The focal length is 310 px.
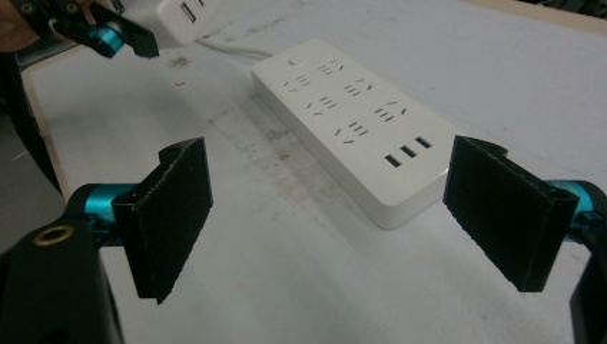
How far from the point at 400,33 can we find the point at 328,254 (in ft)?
0.98

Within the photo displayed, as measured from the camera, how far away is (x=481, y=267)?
189mm

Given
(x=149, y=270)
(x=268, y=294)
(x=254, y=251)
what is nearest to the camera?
(x=149, y=270)

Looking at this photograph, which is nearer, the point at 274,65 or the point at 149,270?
the point at 149,270

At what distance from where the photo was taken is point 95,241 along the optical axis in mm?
64

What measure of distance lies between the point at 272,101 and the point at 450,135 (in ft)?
0.52

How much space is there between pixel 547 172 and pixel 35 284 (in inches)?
11.14

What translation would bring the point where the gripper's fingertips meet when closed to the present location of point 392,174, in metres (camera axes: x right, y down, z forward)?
(0.051, -0.005, 0.094)

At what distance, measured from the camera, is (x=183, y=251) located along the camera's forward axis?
0.09 metres

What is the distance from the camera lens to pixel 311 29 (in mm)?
417

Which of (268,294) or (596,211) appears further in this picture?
(268,294)

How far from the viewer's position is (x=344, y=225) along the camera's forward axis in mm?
220

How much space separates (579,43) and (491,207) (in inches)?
13.89

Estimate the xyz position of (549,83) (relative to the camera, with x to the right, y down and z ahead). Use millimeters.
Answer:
(227, -81, 286)

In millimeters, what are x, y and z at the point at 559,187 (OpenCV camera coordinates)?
(66, 4, 79)

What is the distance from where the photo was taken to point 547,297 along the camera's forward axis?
0.17 meters

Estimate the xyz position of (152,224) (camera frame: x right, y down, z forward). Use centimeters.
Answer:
(-3.6, 1.2, 7.3)

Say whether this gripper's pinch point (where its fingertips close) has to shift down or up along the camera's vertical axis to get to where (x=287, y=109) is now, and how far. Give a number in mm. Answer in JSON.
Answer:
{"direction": "up", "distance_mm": 60}

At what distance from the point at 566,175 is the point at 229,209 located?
24.8 centimetres

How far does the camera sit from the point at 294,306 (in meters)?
0.19

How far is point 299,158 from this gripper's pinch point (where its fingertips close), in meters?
0.16

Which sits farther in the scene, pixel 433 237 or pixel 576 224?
pixel 433 237

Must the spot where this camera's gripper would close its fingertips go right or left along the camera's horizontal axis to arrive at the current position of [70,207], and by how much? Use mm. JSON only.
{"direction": "left", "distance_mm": 68}

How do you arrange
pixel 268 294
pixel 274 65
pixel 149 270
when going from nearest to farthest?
pixel 149 270 → pixel 268 294 → pixel 274 65

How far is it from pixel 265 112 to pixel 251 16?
9.37 inches

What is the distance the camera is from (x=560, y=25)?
345 millimetres

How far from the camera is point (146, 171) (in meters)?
0.28
